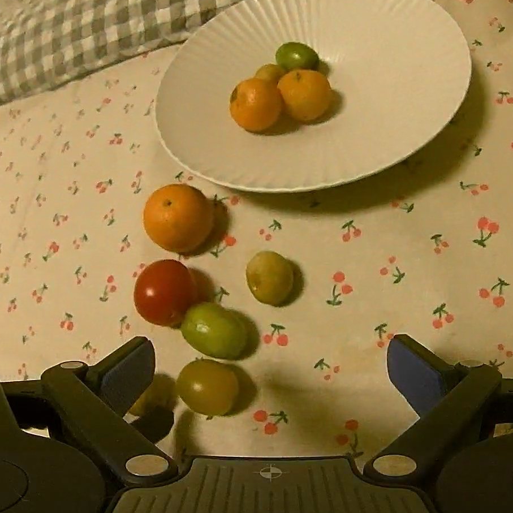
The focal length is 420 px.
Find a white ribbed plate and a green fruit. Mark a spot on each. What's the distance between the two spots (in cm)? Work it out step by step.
White ribbed plate: at (395, 55), depth ≈ 26.9 cm
Green fruit: at (213, 330), depth ≈ 21.0 cm
Offset in the image plane ≈ 21.2 cm
Depth offset = 26.9 − 21.0 = 5.9 cm
Distance = √(offset in the image plane² + depth offset²) = √(21.2² + 5.9²) = 22.0 cm
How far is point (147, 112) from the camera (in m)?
0.336
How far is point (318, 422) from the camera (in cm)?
19.2
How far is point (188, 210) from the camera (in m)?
0.241
